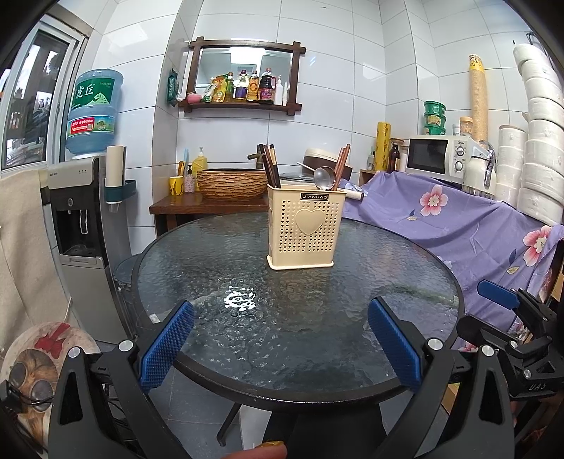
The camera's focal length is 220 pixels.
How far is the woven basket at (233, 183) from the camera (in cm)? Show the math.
Real size ≈ 14.6 cm
Edge pixels: (231, 168), (231, 200)
Size in pixels = 200 - 168 = 32 px
Depth = focal length * real size / size in pixels = 220 * 14.6 / 32 = 100.4 cm
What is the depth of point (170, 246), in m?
0.489
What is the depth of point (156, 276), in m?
0.353
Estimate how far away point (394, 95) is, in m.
1.201
